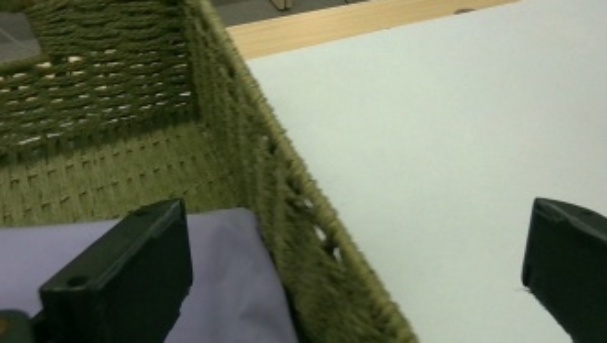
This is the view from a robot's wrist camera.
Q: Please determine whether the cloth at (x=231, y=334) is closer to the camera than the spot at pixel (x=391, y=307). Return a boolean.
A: False
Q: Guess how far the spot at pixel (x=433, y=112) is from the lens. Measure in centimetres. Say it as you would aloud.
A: Thirty-five centimetres
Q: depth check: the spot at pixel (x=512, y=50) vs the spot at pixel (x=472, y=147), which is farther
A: The spot at pixel (x=512, y=50)
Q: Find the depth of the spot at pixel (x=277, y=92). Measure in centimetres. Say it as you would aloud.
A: Thirty-six centimetres
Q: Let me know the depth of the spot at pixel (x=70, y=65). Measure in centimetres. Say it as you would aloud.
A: Twenty-seven centimetres
